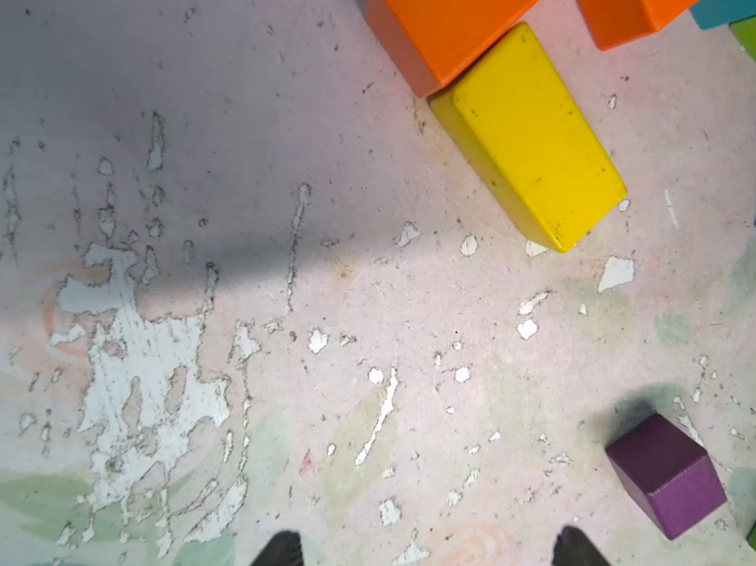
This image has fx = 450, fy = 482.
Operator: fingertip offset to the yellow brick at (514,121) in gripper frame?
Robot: 0.024 metres right, 0.066 metres up and 0.070 metres forward in the hand's frame.
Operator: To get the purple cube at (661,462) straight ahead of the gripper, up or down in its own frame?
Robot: In the gripper frame, pointing straight at the purple cube at (661,462) requires the gripper to move down.
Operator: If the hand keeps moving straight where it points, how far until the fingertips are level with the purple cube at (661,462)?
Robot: It's 0.068 metres.
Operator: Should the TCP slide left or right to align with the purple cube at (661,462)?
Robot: Pretty sure it's right.
